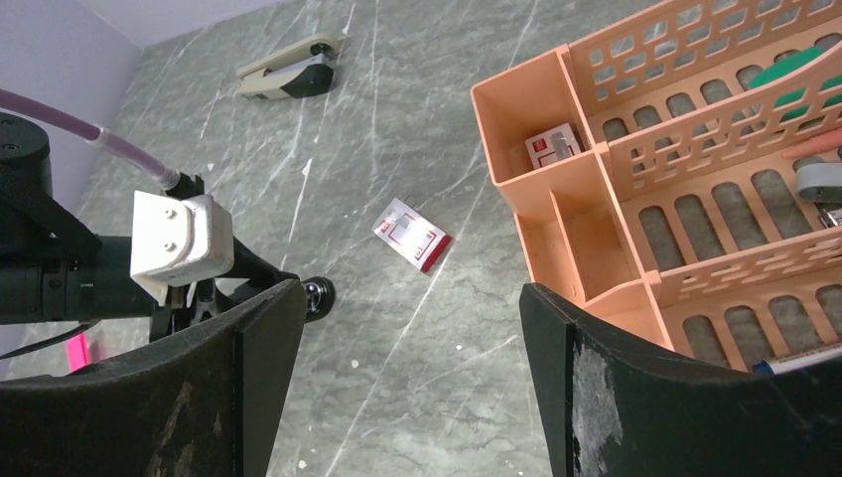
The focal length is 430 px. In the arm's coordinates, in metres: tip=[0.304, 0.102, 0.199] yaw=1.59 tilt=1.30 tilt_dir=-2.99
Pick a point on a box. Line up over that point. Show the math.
Box: at (412, 237)
Spot straight below the gripper: (537, 355)
Error right in the image ≈ -0.096 m
Error up in the image ≈ 0.105 m
Image right, in the arm's axes = (cos(yaw), sin(yaw)) = (cos(1.59), sin(1.59)) = (-0.019, 1.000)
Image up, in the arm's axes = (-sin(yaw), cos(yaw)) = (-1.000, -0.019)
Move = error right × image right + error up × image up = -0.096 × (-0.019, 1.000) + 0.105 × (-1.000, -0.019) = (-0.103, -0.098) m
Target = tip + move = (0.304, 0.102) + (-0.103, -0.098) = (0.201, 0.004) m
Distance to move = √((-0.103)² + (-0.098)²) = 0.142 m
Already lined up (within 0.02 m)? 0.142 ≥ 0.02, so no
